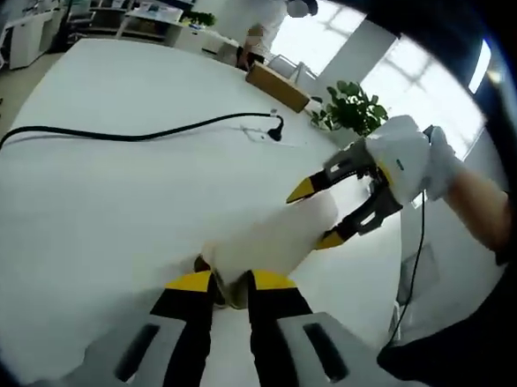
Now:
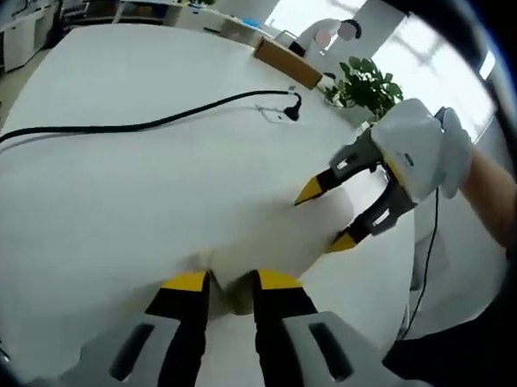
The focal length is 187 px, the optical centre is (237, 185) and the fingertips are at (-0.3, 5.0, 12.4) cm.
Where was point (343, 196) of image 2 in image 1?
[330, 200]
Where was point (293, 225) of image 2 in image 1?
[282, 224]
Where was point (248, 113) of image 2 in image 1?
[233, 132]
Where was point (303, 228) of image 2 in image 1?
[292, 227]
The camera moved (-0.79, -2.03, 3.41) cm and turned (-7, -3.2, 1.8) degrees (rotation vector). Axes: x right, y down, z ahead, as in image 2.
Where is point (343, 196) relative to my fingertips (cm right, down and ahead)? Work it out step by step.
Same point in image 1: (330, 200)
Lens distortion: too large to triangulate
Depth by eye ≈ 27.1 cm
Right of the camera ≈ 17.4 cm
Down from the camera ≈ 1.8 cm
Offset = (right, down, depth) − fingertips = (17.4, 1.8, 27.1) − (-0.3, 5.0, 12.4) = (17.7, -3.2, 14.7) cm
Would closing now pinch that exact spot? no
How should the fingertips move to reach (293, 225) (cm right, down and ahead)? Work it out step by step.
Same point in image 1: (282, 224)
Lens distortion: small
Without the rotation = (282, 224) rotated by (7, 3.2, -1.8) degrees = (293, 199)
Parallax in y = 199 − 225 = -26 px
Pixels from centre = 199 − 185 = 14 px
Depth = (focal length × move down − pixels from centre × move ahead) ÷ parallax = (187 × (-2.03) − 14 × 3.41) ÷ (-26) = (-379.61 − 47.74) ÷ (-26) = -427.35 ÷ (-26) = 16.4 cm
Right of the camera ≈ 5.1 cm
Down from the camera ≈ 3.7 cm
Offset = (right, down, depth) − fingertips = (5.1, 3.7, 16.4) − (-0.3, 5.0, 12.4) = (5.4, -1.3, 4.0) cm
Would closing now pinch that exact spot? no
